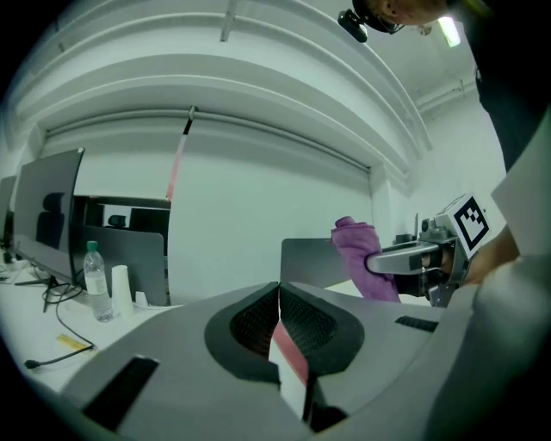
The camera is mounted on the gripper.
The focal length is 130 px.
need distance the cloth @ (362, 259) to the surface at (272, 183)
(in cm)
69.9
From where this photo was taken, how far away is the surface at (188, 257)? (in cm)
56.8
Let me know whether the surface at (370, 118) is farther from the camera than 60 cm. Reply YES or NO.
YES
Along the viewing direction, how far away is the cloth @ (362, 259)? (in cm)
16.1
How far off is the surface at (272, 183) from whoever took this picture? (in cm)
78.6
